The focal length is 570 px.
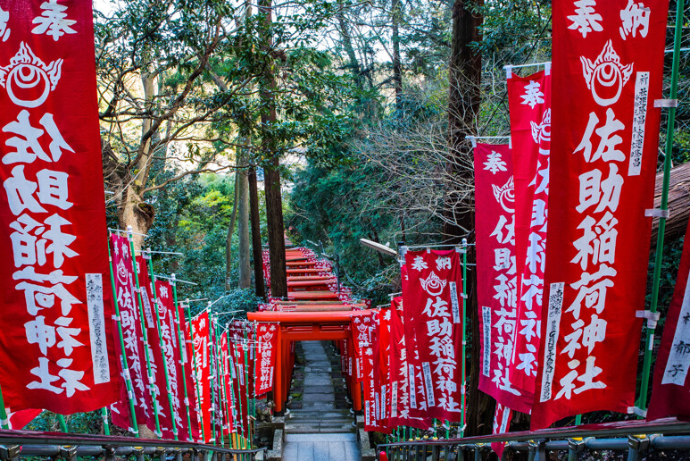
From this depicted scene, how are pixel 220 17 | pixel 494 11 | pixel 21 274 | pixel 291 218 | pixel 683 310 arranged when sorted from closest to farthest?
pixel 683 310 → pixel 21 274 → pixel 220 17 → pixel 494 11 → pixel 291 218

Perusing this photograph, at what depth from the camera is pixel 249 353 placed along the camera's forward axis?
15.3 m

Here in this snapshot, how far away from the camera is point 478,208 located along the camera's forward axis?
608cm

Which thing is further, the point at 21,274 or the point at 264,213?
the point at 264,213

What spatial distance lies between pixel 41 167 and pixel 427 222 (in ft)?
45.7

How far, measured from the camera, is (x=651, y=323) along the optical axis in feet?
11.5

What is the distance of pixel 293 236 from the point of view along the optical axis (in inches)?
1148

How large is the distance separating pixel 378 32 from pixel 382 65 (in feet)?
6.96

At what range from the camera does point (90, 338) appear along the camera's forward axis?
3460mm

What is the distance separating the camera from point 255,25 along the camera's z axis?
9113mm

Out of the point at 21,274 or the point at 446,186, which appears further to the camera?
the point at 446,186

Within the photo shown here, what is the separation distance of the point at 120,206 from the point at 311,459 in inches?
310

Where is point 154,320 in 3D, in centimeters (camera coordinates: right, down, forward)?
(-230, 108, 671)

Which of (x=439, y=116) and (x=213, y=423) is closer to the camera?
(x=213, y=423)

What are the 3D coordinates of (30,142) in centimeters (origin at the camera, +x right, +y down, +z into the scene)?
(-183, -51, 321)

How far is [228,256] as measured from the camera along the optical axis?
26623 millimetres

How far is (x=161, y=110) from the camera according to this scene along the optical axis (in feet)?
30.9

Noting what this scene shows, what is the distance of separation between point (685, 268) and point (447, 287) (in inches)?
190

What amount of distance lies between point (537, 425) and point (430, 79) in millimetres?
17924

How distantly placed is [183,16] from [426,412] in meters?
6.77

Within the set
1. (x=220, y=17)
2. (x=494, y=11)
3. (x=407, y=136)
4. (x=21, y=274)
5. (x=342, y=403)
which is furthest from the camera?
(x=342, y=403)

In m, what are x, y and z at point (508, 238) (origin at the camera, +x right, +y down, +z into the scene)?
(1.67, 0.09, 5.90)

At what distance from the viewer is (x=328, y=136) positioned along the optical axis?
1018cm
